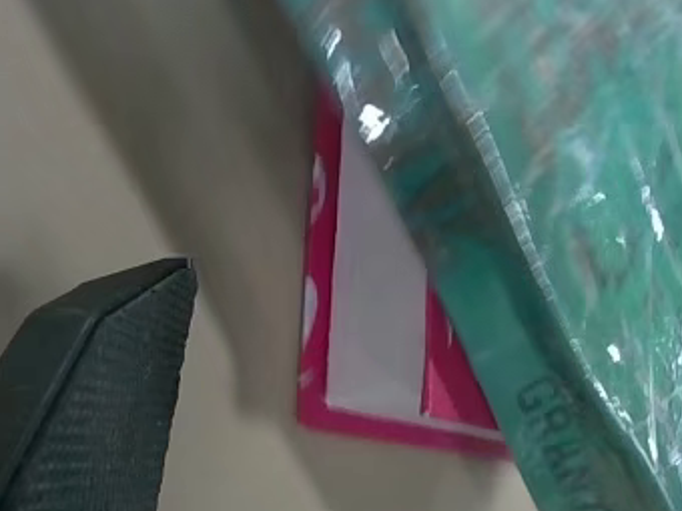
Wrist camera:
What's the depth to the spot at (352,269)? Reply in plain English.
Along the camera's viewing axis, the spot at (352,269) is 16.1 cm out.
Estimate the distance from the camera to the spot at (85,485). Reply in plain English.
The camera is separated from the spot at (85,485) by 7.1 cm.
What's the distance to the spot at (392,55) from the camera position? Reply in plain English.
The camera depth at the spot at (392,55) is 11.3 cm.
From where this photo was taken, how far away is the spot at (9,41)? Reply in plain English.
The image puts the spot at (9,41) at a depth of 11.3 cm.
